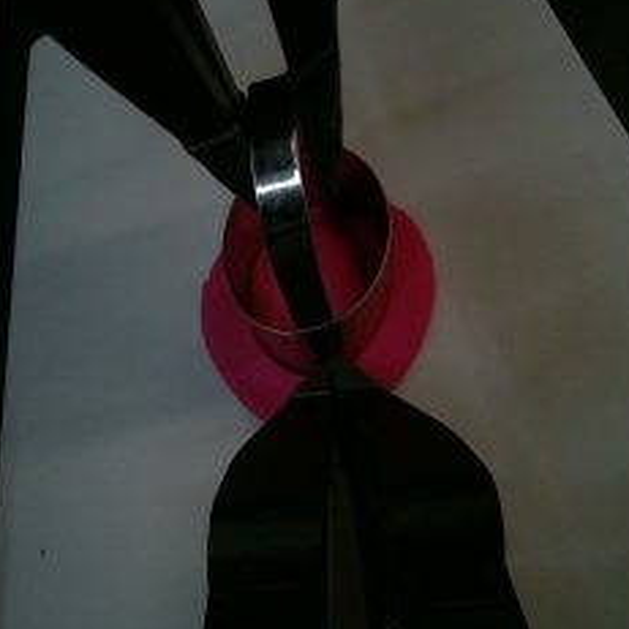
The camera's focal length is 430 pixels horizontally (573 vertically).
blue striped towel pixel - Not found
line length the surface at [428, 194] to the surface at [151, 515] - 5 inches
the surface at [164, 461] distance from lens - 6 inches
distance camera to the dough @ [257, 352] - 6 inches
